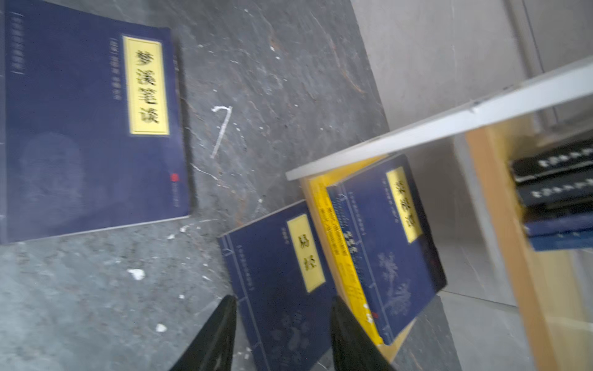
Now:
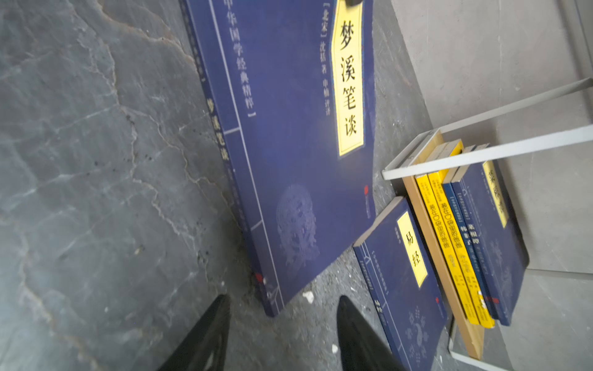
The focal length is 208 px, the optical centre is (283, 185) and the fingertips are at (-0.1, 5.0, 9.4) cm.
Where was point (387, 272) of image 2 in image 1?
[257, 269]
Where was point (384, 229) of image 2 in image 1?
[264, 227]
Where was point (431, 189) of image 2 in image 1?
[320, 193]
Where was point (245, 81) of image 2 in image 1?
out of view
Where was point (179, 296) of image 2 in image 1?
out of view
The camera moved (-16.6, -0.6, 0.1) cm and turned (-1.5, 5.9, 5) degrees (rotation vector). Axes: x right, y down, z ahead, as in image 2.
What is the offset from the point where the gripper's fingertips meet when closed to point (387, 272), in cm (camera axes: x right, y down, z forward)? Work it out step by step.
In image 1: (257, 269)
Lens distortion: small
Corrected for the turn = (257, 269) rotated by (1.5, -5.9, -5) degrees = (243, 267)
Shift in x = 243 − 387 = -144 px
Pixels from centre = 243 − 283 = -40 px
Depth = (focal length × move right − pixels from centre × move ahead) ÷ shift = (208 × (-16.6) − (-40) × 0.1) ÷ (-144) = (-3452.8 − (-4)) ÷ (-144) = -3448.8 ÷ (-144) = 24.0 cm
Right of the camera ≈ 12.0 cm
Down from the camera ≈ 9.4 cm
From the fingertips = (right, down, depth) − fingertips = (12.0, 9.4, 24.0) − (-0.1, 5.0, 9.4) = (12.1, 4.4, 14.6) cm
Would closing now pinch that exact spot? no
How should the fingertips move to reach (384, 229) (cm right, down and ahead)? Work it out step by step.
In image 1: (264, 227)
Lens distortion: small
Corrected for the turn = (264, 227) rotated by (1.5, -5.9, -5) degrees = (246, 224)
Shift in x = 246 − 384 = -138 px
Pixels from centre = 246 − 283 = -37 px
Depth = (focal length × move right − pixels from centre × move ahead) ÷ shift = (208 × (-16.6) − (-37) × 0.1) ÷ (-138) = (-3452.8 − (-3.7)) ÷ (-138) = -3449.1 ÷ (-138) = 25.0 cm
Right of the camera ≈ 12.2 cm
Down from the camera ≈ 5.0 cm
From the fingertips = (right, down, depth) − fingertips = (12.2, 5.0, 25.0) − (-0.1, 5.0, 9.4) = (12.3, 0.0, 15.6) cm
Would closing now pinch that exact spot? no
